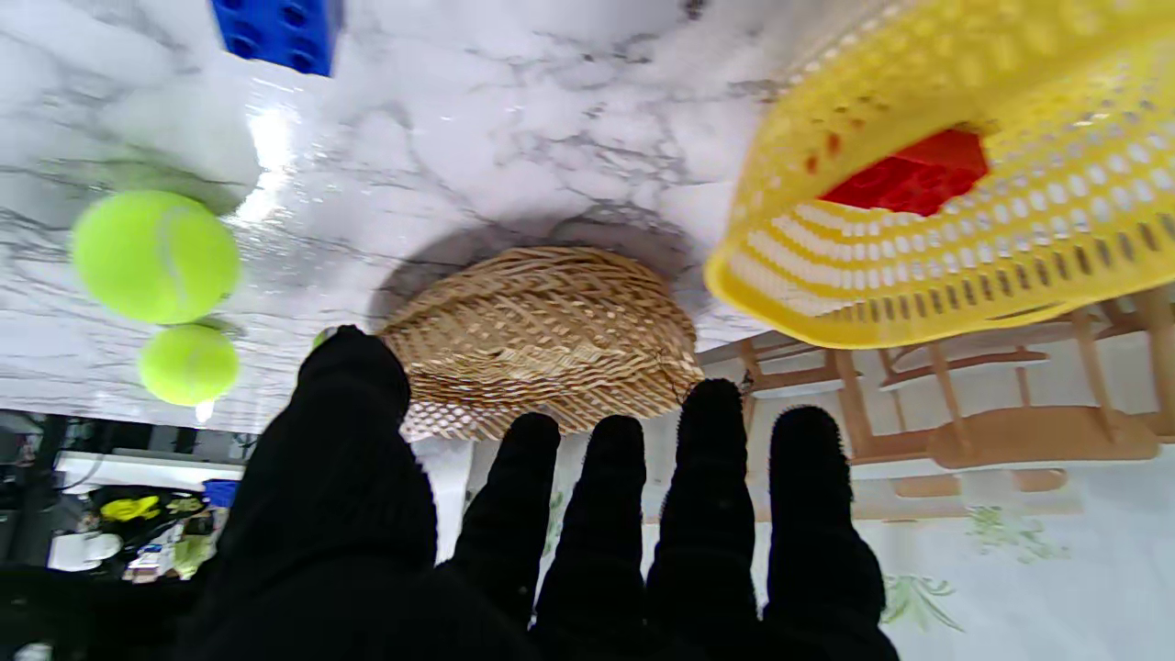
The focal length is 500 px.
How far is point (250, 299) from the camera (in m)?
0.364
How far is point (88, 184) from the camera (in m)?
0.240
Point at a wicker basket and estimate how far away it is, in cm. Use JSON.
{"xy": [542, 340], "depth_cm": 25.9}
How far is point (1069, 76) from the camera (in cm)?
10.4
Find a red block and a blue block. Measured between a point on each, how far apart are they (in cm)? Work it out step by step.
Red block: at (909, 174), depth ~ 20.2 cm
Blue block: at (277, 31), depth ~ 14.4 cm
Difference in the image plane ~ 22.3 cm
Depth difference = 20.2 - 14.4 = 5.8 cm
Total distance = sqrt(difference in the image plane**2 + depth difference**2) = sqrt(22.3**2 + 5.8**2) = 23.0 cm
